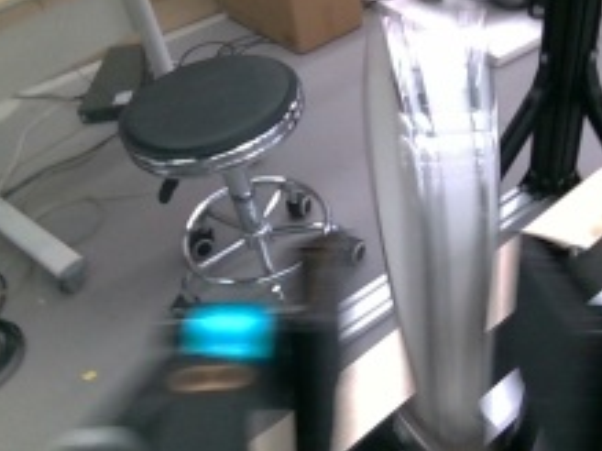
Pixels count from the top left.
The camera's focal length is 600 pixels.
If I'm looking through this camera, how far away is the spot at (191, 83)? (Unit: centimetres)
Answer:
~109.8 centimetres
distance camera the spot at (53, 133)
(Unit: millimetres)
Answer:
~1946 millimetres
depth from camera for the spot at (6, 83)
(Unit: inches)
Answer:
~62.6 inches
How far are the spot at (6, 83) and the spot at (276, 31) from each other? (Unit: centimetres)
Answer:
~91.4 centimetres
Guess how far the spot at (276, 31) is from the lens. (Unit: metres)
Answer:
~2.150 metres
